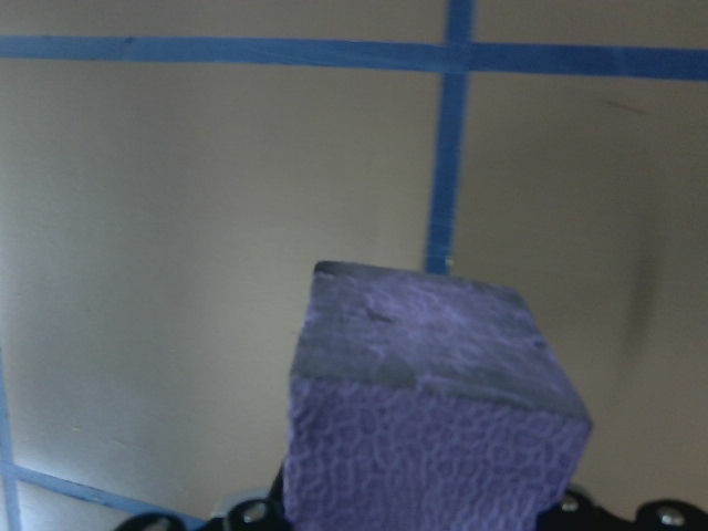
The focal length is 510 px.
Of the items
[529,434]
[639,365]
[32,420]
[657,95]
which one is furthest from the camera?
[32,420]

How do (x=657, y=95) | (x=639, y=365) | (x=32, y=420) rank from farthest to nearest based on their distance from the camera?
(x=32, y=420) > (x=639, y=365) > (x=657, y=95)

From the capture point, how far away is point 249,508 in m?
0.11

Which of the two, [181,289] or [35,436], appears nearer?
[181,289]

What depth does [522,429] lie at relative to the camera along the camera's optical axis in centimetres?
10.8

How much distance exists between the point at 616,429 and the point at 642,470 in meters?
0.02

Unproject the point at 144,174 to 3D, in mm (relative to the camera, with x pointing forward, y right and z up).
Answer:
(248, -104, 44)

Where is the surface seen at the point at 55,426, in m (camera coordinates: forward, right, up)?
(0.306, -0.182, -0.097)

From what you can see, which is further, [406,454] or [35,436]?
[35,436]

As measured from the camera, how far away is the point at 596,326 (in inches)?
8.19

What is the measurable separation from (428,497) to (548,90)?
0.15 metres

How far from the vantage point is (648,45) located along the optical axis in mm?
178

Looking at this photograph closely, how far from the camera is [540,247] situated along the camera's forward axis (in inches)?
8.06

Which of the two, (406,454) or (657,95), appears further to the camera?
(657,95)

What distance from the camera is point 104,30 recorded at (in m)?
0.23

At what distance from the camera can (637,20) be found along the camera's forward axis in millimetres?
177

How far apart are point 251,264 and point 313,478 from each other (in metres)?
0.14

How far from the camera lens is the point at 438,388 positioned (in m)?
0.11

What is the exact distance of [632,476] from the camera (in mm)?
217

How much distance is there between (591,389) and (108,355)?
0.24 meters

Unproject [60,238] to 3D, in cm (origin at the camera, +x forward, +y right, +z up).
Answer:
(27.2, -15.9, 1.4)

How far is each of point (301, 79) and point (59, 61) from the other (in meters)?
0.13

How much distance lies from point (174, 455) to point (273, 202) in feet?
0.51
